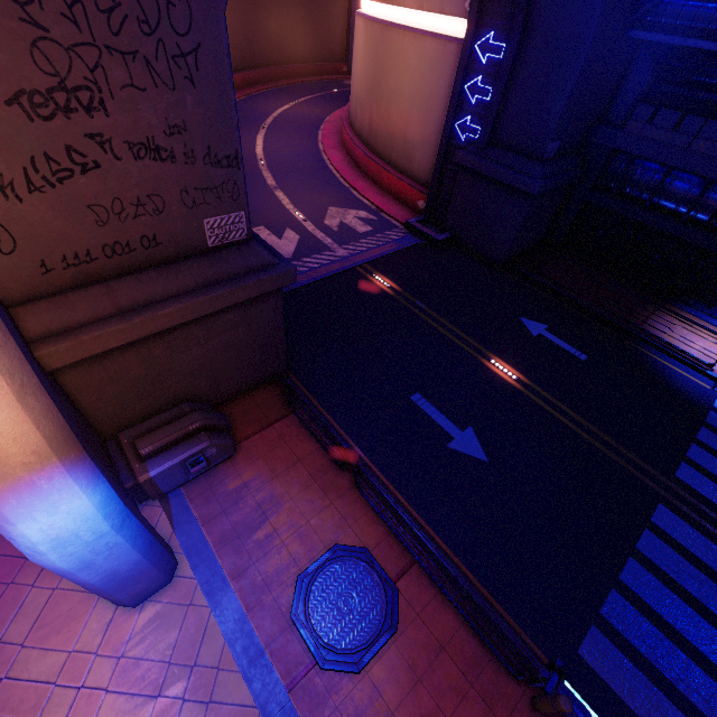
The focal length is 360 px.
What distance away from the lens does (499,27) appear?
14031 millimetres

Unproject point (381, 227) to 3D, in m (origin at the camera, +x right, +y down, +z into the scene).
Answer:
(1.25, -7.13, 19.58)

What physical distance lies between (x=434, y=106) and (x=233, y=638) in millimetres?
22255

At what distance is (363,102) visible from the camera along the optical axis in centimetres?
2409

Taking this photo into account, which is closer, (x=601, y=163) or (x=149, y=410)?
(x=149, y=410)

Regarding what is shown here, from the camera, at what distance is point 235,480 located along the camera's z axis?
894 cm

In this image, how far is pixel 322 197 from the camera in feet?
70.7

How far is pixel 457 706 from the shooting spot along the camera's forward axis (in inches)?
255

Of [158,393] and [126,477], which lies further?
[158,393]

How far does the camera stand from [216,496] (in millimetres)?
8609

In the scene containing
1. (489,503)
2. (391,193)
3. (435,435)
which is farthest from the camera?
(391,193)

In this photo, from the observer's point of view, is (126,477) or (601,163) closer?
(126,477)

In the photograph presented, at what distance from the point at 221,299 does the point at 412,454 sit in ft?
21.2

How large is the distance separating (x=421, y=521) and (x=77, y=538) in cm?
689

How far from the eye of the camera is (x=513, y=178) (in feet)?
50.3

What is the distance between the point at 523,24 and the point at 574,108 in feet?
11.7

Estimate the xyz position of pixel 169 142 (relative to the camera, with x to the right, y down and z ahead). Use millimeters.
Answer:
(-3231, -3692, 6137)

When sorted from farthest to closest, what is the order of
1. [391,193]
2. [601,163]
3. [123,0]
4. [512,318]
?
[391,193]
[601,163]
[512,318]
[123,0]

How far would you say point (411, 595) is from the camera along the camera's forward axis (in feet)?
24.9

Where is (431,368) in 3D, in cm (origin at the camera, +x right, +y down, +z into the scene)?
(257, 33, 1258)

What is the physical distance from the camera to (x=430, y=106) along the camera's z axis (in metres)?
18.4

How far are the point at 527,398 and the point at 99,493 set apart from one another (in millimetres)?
11661

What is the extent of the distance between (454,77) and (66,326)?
18991 millimetres
